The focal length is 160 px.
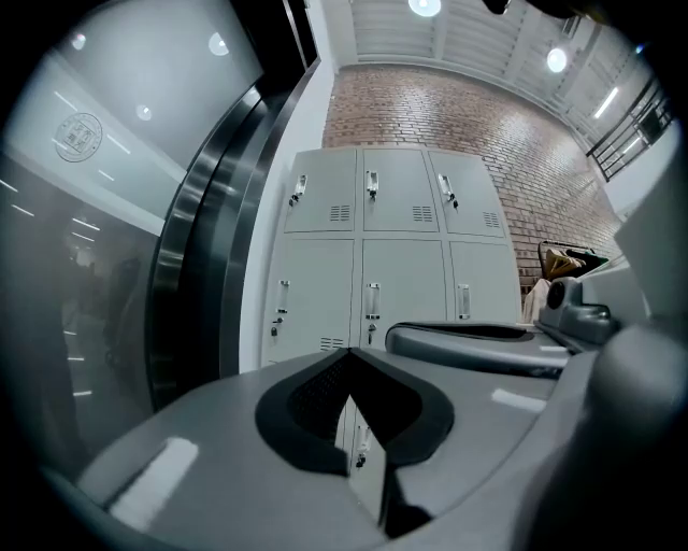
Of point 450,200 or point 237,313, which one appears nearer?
point 237,313

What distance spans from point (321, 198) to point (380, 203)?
0.722ft

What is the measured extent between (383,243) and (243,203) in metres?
0.451

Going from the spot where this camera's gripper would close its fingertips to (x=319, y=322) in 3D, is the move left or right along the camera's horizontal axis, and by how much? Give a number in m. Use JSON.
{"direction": "left", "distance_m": 0.086}

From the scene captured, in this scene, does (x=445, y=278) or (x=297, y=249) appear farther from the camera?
(x=297, y=249)

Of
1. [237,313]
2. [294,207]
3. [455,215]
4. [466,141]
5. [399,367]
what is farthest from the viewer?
[466,141]

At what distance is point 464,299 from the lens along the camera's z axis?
1.447 ft

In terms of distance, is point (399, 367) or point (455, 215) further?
point (455, 215)

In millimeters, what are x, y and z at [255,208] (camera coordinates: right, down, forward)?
(-291, -212, 467)

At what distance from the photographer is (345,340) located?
0.463 meters

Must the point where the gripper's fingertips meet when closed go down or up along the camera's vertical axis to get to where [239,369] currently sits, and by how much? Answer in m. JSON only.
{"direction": "down", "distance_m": 0.223}

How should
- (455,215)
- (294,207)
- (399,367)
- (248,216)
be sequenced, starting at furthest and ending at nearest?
1. (294,207)
2. (455,215)
3. (248,216)
4. (399,367)

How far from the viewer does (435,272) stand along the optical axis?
0.473 meters

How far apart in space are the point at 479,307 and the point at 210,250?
84.6 cm

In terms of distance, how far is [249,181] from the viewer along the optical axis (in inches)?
16.83

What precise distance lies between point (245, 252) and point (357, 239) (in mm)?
353

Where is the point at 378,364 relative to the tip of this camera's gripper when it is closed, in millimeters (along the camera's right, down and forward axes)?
(11, -3, -28)

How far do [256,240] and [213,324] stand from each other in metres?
0.294

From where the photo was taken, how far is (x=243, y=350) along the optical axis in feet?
1.375

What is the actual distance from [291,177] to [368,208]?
1.241 feet

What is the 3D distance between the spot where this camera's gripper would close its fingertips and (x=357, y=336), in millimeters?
378

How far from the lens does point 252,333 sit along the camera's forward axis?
469mm

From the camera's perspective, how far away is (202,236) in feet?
1.340

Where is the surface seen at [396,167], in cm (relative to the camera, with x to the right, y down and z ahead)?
(20.9, -43.5, 57.9)

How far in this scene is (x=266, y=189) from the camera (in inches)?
20.79

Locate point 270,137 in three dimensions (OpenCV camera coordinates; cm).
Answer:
(-28.9, -52.9, 48.6)

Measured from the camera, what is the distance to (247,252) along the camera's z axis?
0.447 meters
